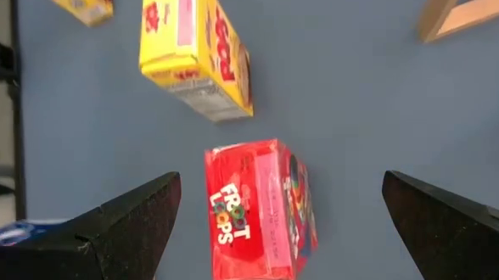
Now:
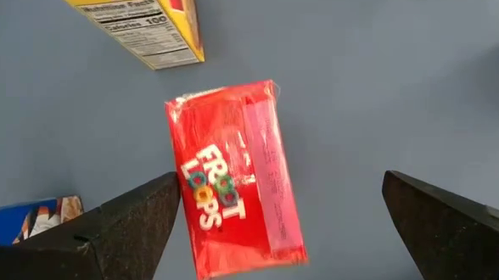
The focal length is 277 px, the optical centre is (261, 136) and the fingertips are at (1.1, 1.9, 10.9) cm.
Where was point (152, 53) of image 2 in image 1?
[211, 111]
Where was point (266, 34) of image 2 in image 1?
[307, 92]
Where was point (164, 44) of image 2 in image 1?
[220, 105]
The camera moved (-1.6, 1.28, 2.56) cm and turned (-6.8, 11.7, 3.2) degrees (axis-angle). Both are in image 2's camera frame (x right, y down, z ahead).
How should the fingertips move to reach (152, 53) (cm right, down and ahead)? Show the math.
Same point in image 1: (211, 111)
Lens distortion: small
Without the rotation = (211, 111) rotated by (6.8, -11.7, -3.2) degrees = (145, 79)
Parallax in y = 79 - 53 = 26 px
Pixels from centre = 79 - 136 = -57 px
Depth = (focal length × move down - pixels from centre × move ahead) / parallax = (277 × 1.28 - (-57) × 2.56) / 26 = (354.56 - (-145.92)) / 26 = 500.48 / 26 = 19.2 cm
Right of the camera = (x - centre x) × depth / focal length = (152 - 261) × 19.2 / 277 = -7.6 cm
Down from the camera = (y - centre y) × depth / focal length = (53 - 136) × 19.2 / 277 = -5.8 cm
From the fingertips = (right, down, depth) - fingertips = (-7.6, -5.8, 19.2) - (1.1, 1.9, 10.9) = (-8.7, -7.7, 8.3) cm
Between the fingers? no
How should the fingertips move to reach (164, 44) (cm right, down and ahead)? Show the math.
Same point in image 1: (220, 105)
Lens distortion: small
Without the rotation = (220, 105) rotated by (6.8, -11.7, -3.2) degrees = (155, 73)
Parallax in y = 73 - 44 = 29 px
Pixels from centre = 73 - 136 = -63 px
Depth = (focal length × move down - pixels from centre × move ahead) / parallax = (277 × 1.28 - (-63) × 2.56) / 29 = (354.56 - (-161.28)) / 29 = 515.84 / 29 = 17.8 cm
Right of the camera = (x - centre x) × depth / focal length = (164 - 261) × 17.8 / 277 = -6.2 cm
Down from the camera = (y - centre y) × depth / focal length = (44 - 136) × 17.8 / 277 = -5.9 cm
From the fingertips = (right, down, depth) - fingertips = (-6.2, -5.9, 17.8) - (1.1, 1.9, 10.9) = (-7.3, -7.8, 6.9) cm
Between the fingers? no
